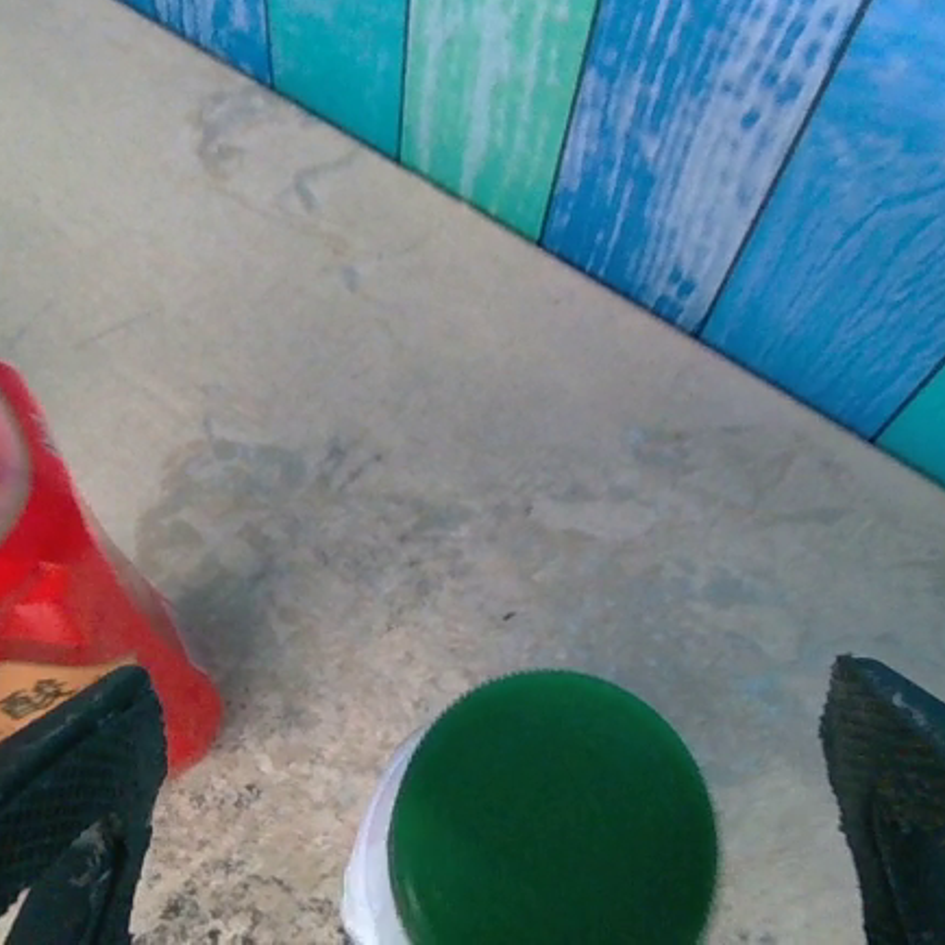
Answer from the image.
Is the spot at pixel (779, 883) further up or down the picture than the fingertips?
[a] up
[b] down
b
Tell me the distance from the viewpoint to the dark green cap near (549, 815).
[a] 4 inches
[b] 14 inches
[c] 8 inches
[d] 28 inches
a
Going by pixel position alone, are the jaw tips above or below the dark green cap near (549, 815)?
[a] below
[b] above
b
